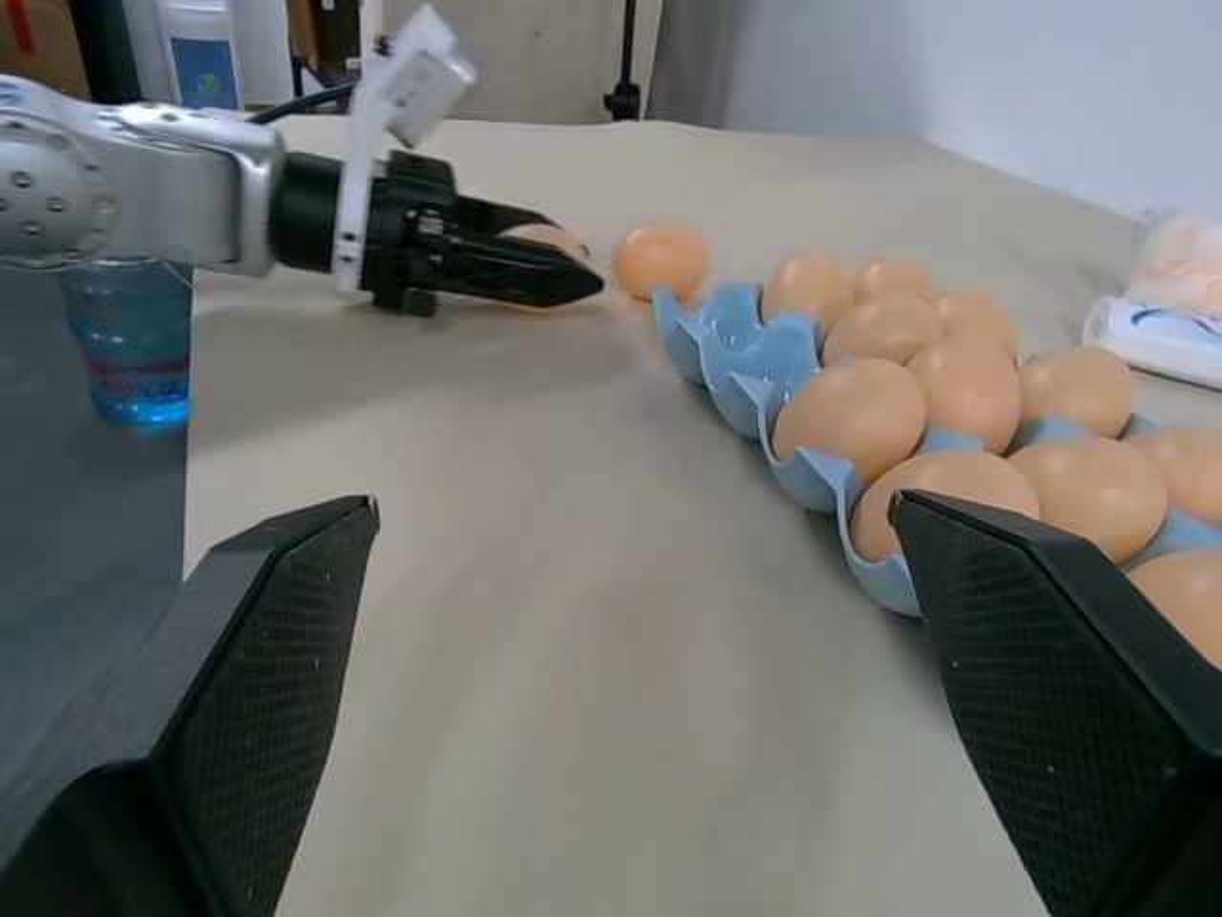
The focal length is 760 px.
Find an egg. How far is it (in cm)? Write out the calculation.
Position in the image: (860, 411)
Edge pixels: (792, 398), (921, 434)
Size in the image = √((921 - 792)² + (434 - 398)²) = 134 px
Actual size ≈ 4.1 cm
Depth = focal length × actual size / size in the image = 760 × 4.1 / 134 = 23.3 cm
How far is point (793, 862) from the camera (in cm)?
15.7
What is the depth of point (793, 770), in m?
0.175
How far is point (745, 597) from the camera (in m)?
0.222
